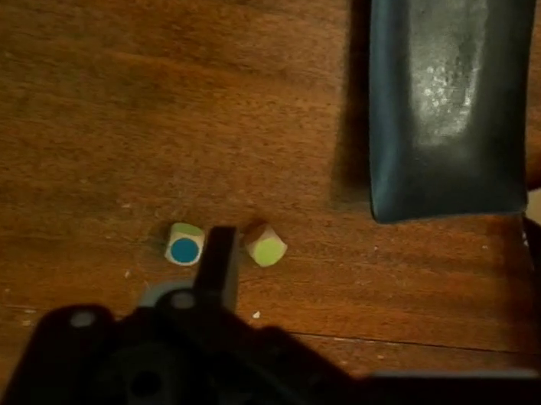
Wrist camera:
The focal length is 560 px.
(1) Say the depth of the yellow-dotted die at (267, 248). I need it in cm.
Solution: The yellow-dotted die at (267, 248) sits about 33.5 centimeters away.
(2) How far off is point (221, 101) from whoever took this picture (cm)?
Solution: 32.0 centimeters, roughly.
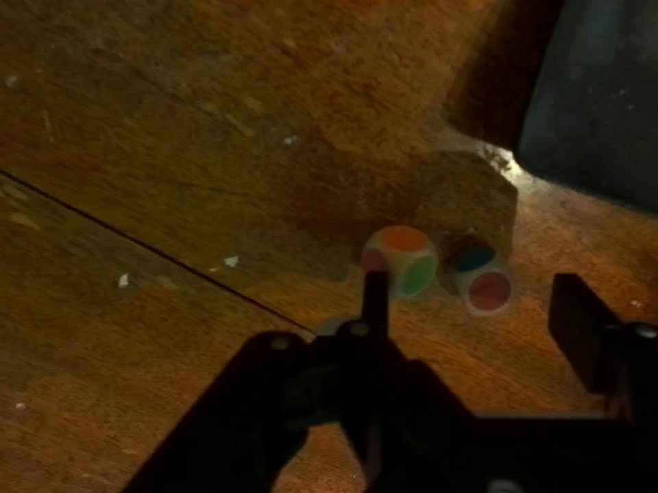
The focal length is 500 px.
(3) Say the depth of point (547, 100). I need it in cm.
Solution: Point (547, 100) sits about 13.9 centimeters away.
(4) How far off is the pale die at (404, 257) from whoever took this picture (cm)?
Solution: 16.4 centimeters, roughly.
